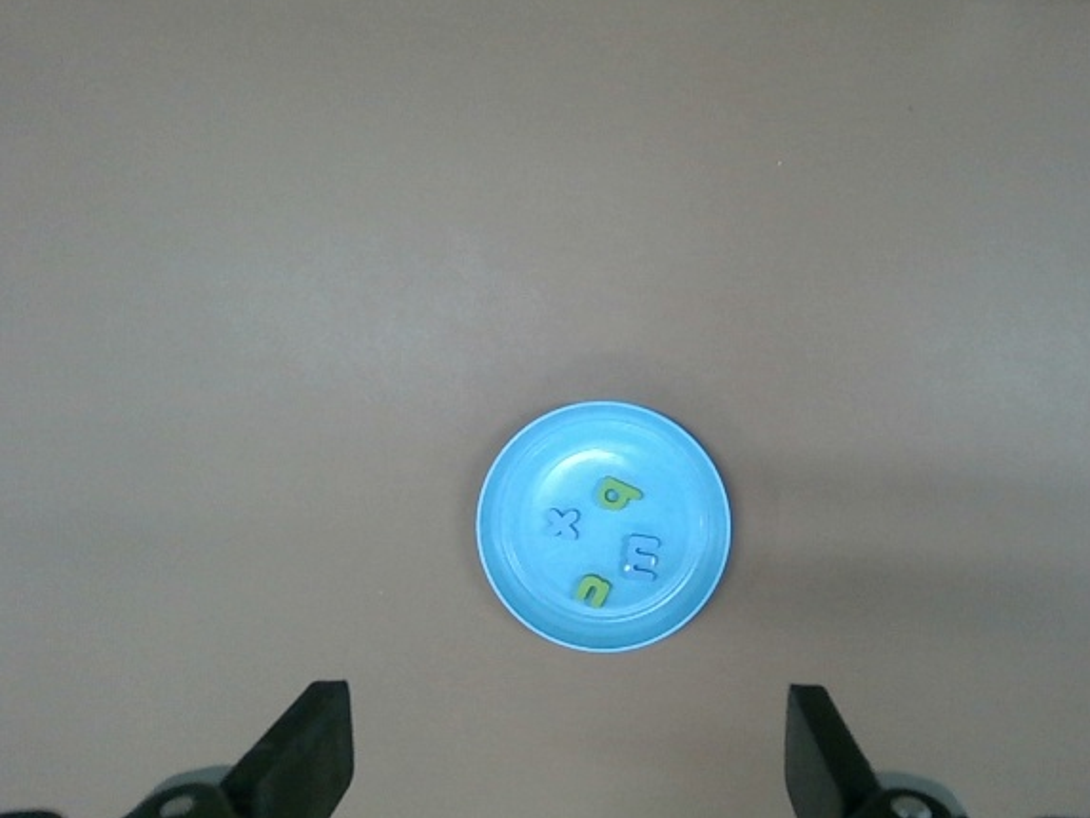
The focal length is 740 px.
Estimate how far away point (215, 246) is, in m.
0.60
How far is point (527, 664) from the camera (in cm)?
61.5
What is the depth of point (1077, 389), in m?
0.59
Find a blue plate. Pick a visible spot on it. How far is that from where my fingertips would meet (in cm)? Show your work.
Where the fingertips would meet: at (568, 726), depth ~ 16.4 cm
Blue plate: at (602, 506), depth ~ 59.7 cm
Forward = object depth - fingertip depth = 59.7 - 16.4 = 43.3 cm
Right of the fingertips ~ 0.0 cm
Down from the fingertips ~ -1.4 cm
Straight-line distance = sqrt(forward**2 + right**2 + down**2) = sqrt(43.3**2 + 0.0**2 + (-1.4)**2) = 43.3 cm
